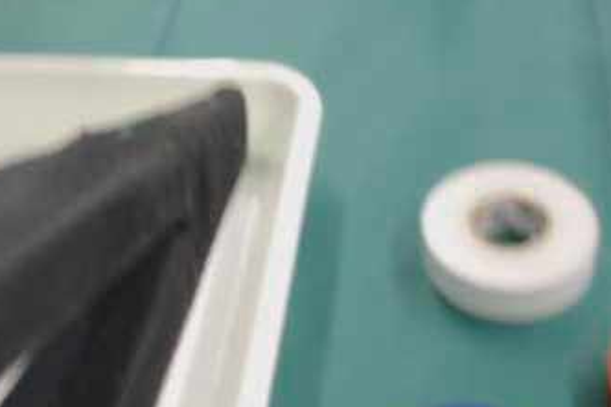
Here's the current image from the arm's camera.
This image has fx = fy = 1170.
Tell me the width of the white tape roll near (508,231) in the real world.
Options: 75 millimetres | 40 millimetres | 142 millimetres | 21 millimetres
75 millimetres
